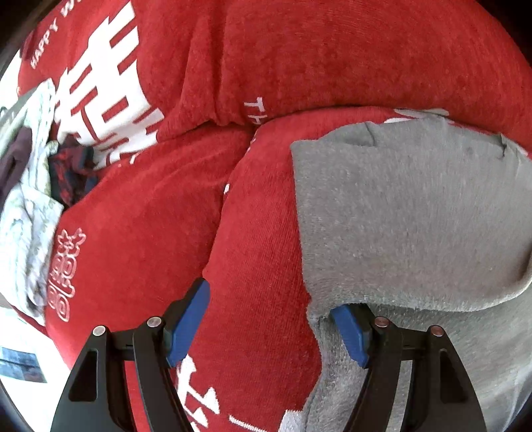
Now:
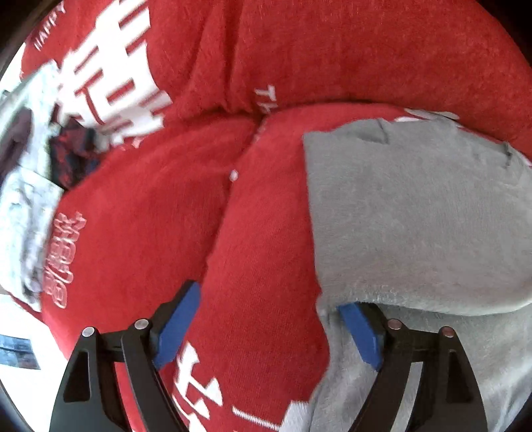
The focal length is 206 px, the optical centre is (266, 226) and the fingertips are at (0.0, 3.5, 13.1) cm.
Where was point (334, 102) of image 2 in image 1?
[322, 109]
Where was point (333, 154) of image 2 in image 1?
[321, 160]
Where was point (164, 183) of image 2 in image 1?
[160, 196]
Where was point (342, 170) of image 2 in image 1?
[330, 176]
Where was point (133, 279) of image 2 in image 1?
[132, 290]
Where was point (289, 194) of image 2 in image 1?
[279, 201]
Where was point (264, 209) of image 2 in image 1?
[256, 216]
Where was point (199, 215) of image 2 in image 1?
[193, 227]
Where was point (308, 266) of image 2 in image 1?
[297, 271]
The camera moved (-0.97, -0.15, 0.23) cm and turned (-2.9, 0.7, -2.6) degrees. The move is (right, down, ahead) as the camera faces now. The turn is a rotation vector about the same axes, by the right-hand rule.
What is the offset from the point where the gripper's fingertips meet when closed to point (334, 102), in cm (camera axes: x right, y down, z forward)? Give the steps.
In image 1: (322, 109)
Lens distortion: too large to triangulate
Depth by eye ~ 21.4 cm
Right of the camera ~ 8.5 cm
Down from the camera ~ -15.5 cm
From the fingertips = (right, down, depth) - fingertips = (8.5, -15.5, 21.4) - (0.0, 3.5, 13.1) = (8.5, -19.0, 8.3) cm
Would closing now pinch that exact spot? no
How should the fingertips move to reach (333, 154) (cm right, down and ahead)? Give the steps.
In image 1: (321, 160)
Lens distortion: too large to triangulate
Depth by eye ~ 15.9 cm
Right of the camera ~ 5.6 cm
Down from the camera ~ -6.1 cm
From the fingertips = (right, down, depth) - fingertips = (5.6, -6.1, 15.9) - (0.0, 3.5, 13.1) = (5.6, -9.6, 2.8) cm
Would closing now pinch that exact spot? no
